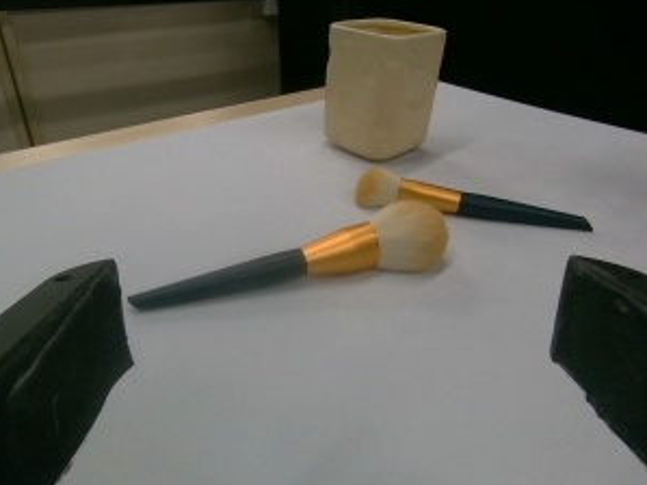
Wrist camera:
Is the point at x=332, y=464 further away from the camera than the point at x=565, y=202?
Nope
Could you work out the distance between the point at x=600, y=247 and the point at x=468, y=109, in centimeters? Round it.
30 centimeters
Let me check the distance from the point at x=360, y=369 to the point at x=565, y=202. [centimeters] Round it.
26 centimeters
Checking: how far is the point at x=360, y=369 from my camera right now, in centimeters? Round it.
23 centimeters
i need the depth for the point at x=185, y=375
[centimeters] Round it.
21 centimeters
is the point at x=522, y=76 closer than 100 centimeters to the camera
Yep
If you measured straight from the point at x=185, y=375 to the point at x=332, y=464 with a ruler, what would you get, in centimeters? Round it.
8 centimeters
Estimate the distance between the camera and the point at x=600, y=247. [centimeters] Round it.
34 centimeters
